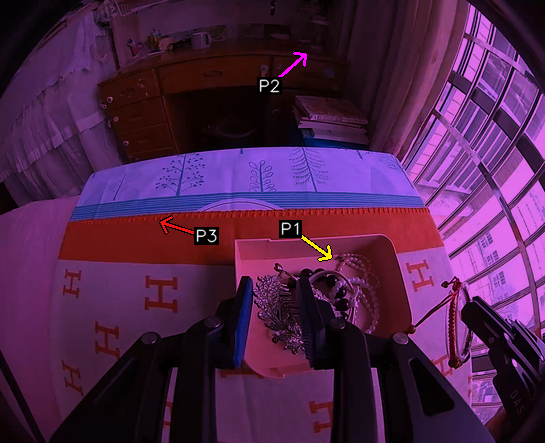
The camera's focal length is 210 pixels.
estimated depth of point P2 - 625 millimeters
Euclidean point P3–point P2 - 854 millimeters
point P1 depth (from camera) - 248 millimeters
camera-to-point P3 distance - 262 millimeters
